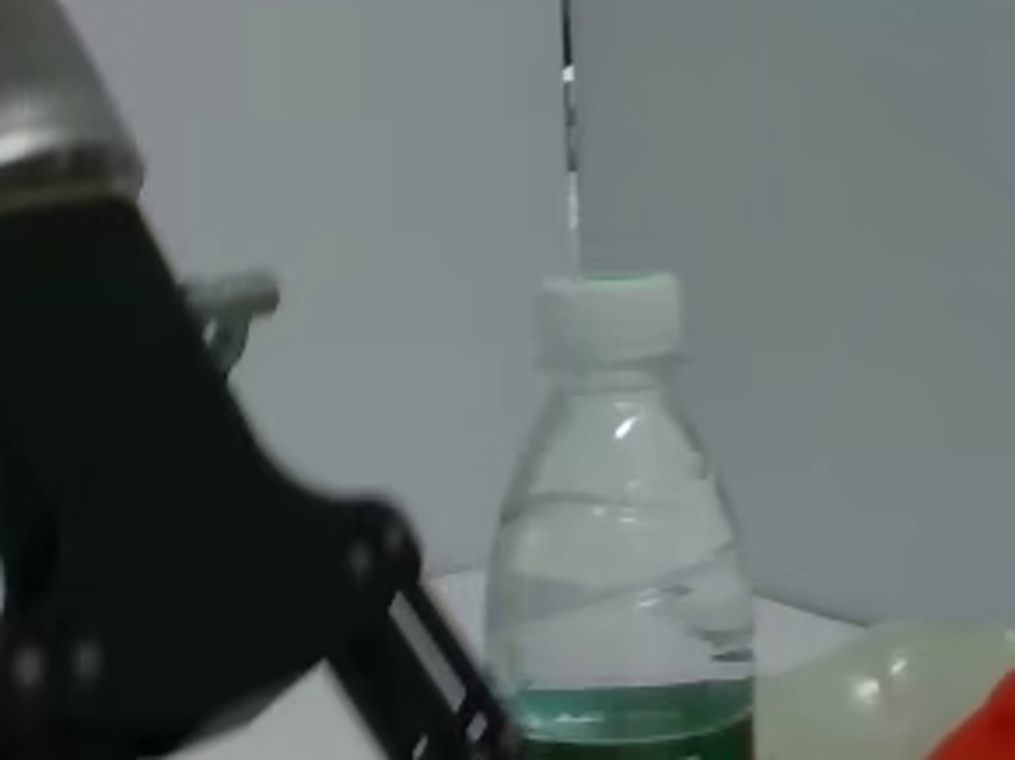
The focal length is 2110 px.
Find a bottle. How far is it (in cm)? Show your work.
Location: (621, 625)
Endpoints: (488, 647), (750, 643)
Apparent span = √((750 − 488)² + (647 − 643)²) = 262 px
Actual span ≈ 5.7 cm
Depth = focal length × actual span / apparent span = 2110 × 5.7 / 262 = 45.9 cm
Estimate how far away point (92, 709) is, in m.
0.341
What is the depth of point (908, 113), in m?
0.804
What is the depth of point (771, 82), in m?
0.872
